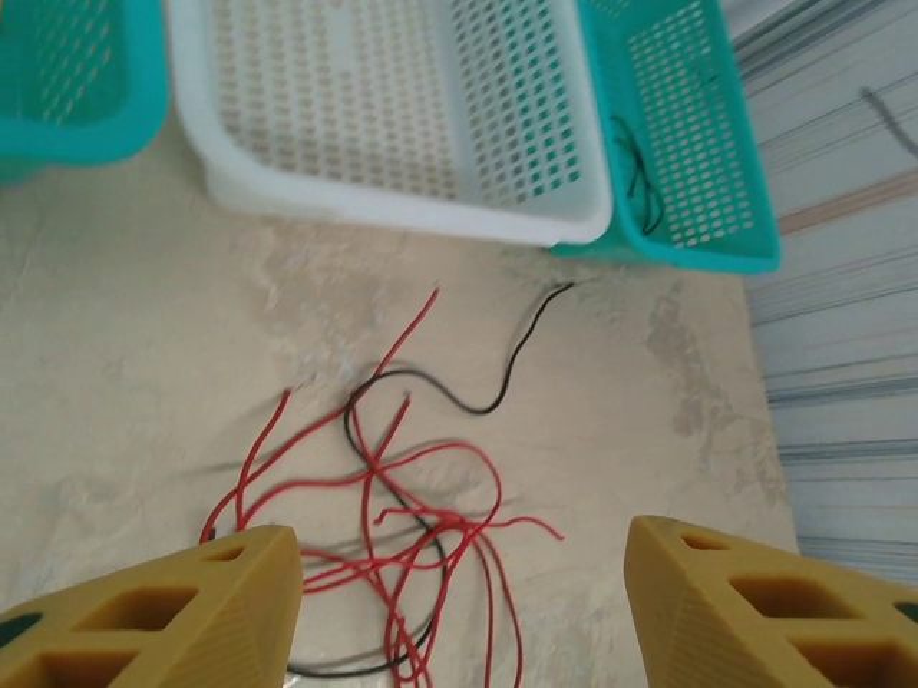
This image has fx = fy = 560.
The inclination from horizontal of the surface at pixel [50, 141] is 7 deg.
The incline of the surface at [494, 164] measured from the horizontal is 75 deg.
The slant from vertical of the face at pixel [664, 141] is 12 deg.
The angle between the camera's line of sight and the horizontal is 50 deg.
